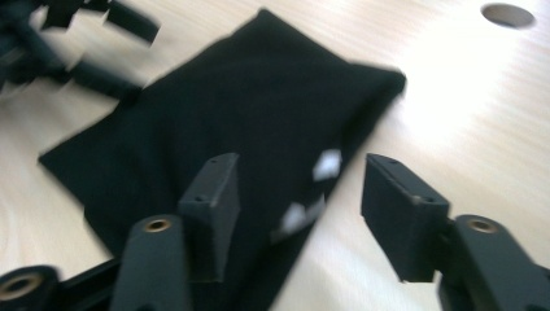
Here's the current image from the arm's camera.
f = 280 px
Seen from the camera, the spot at [170, 200] lies at a depth of 7 inches.
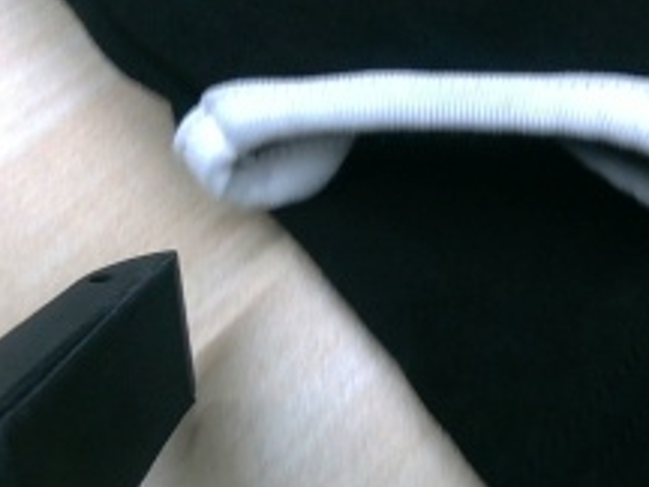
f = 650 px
Seen from the camera, the spot at [470, 326] lies at a depth of 3 inches.
